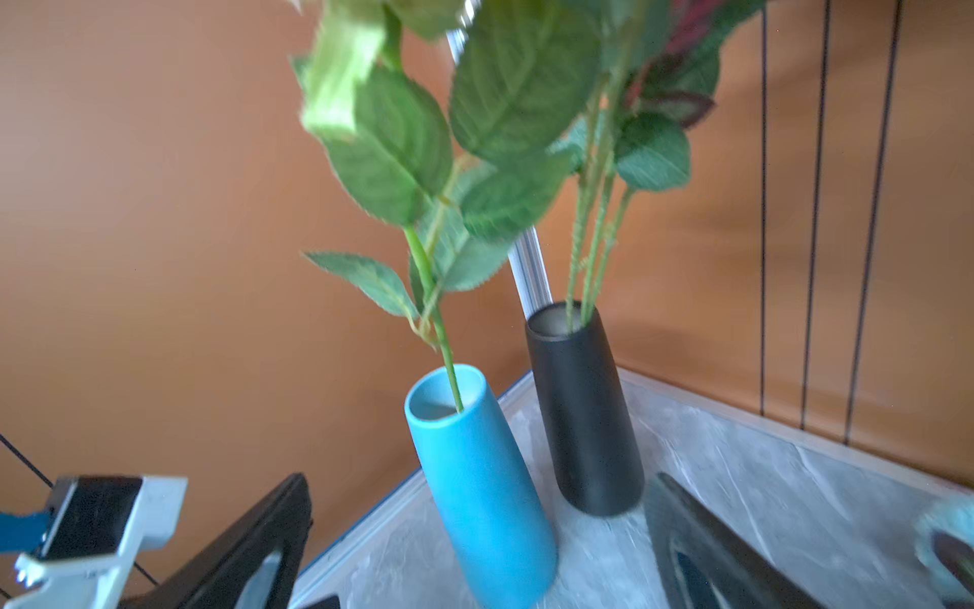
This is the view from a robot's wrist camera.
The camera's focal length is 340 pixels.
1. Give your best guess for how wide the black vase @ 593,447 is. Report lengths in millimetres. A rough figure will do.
82
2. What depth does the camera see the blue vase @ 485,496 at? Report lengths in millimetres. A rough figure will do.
271
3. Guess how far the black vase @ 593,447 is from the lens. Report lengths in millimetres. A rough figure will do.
337
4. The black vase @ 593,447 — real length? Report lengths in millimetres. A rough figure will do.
219
